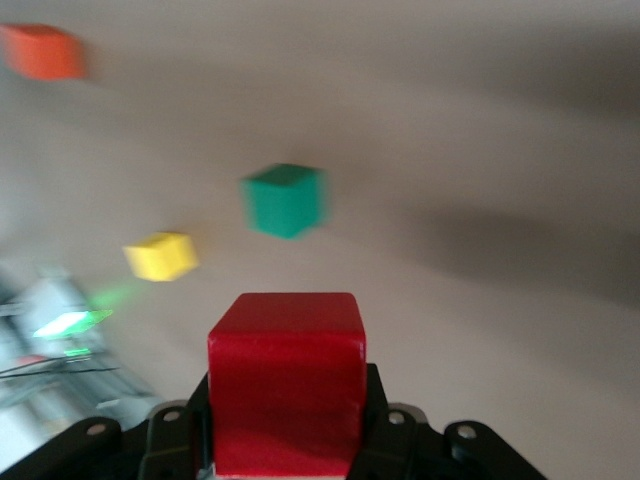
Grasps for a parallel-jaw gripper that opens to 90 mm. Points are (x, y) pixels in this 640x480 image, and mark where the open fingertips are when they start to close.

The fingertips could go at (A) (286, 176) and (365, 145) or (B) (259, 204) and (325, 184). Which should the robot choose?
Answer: B

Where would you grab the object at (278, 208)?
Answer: [[255, 169], [322, 182]]

